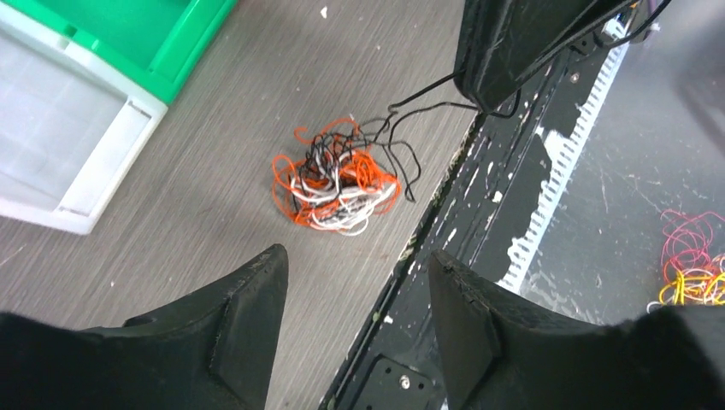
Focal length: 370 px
<question>Which side of the image centre has room free of the white rectangular plastic bin at <79, 114>, right or left?</question>
<answer>Right</answer>
<question>Which half of the picture would contain the part of the green rectangular plastic bin at <150, 36>, left or right, after a flip that keeps the left and right edges where they are?</question>
<answer>Left</answer>
